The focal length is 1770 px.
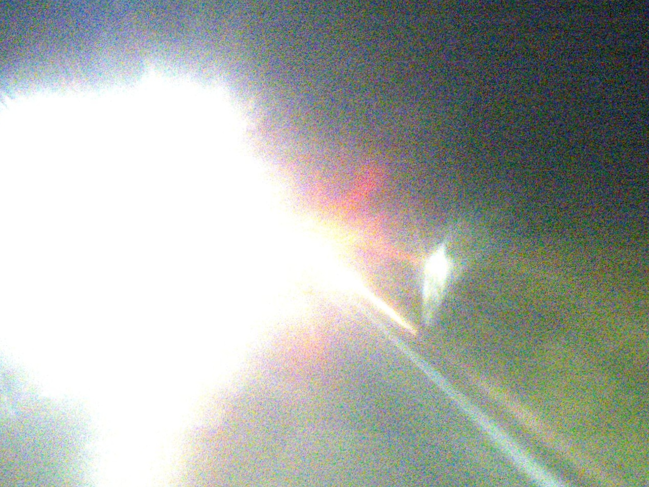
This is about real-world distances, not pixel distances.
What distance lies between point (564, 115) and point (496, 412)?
25.7 m

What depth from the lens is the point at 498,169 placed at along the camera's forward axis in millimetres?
52997

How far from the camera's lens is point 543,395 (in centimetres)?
1395

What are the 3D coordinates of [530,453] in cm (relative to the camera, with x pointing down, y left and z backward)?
(138, -136, -1177)

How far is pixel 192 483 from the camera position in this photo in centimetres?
1033

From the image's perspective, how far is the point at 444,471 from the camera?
439 inches

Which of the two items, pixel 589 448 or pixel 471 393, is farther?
pixel 471 393

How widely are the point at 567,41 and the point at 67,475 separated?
35915 millimetres

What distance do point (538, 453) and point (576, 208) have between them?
91.0 feet

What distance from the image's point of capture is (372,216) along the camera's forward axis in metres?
28.3

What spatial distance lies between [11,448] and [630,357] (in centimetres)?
767

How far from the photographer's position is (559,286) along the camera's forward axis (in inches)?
1039

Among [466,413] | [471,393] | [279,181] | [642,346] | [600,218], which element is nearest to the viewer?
[466,413]

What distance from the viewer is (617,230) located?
32.3m

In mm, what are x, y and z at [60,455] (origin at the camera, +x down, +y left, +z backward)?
(1363, 1710, -11481)

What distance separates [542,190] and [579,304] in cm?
2110

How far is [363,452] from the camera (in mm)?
11774

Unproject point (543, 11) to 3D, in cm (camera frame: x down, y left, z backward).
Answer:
(-533, -506, -4120)

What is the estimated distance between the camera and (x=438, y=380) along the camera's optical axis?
1714cm

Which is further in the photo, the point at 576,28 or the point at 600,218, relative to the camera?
the point at 576,28

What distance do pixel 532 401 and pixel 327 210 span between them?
14.7m

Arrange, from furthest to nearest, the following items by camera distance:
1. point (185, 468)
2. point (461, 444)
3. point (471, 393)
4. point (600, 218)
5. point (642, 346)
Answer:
point (600, 218) > point (642, 346) > point (471, 393) > point (461, 444) > point (185, 468)
